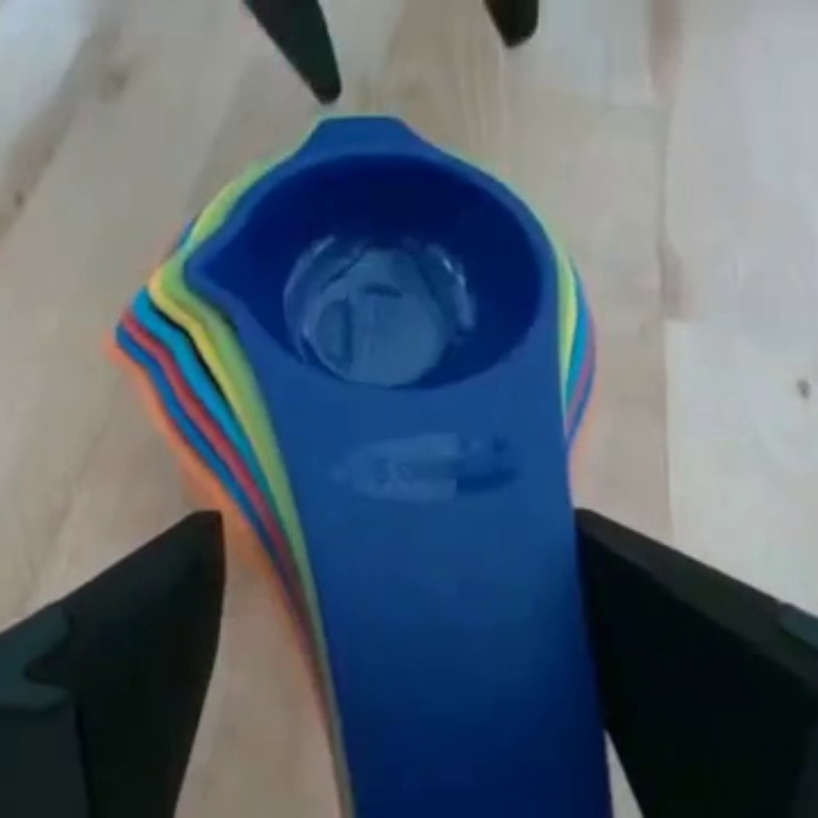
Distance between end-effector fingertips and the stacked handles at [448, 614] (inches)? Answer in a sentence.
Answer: The stacked handles at [448, 614] is located 0.9 inches from the end effector's fingertips.
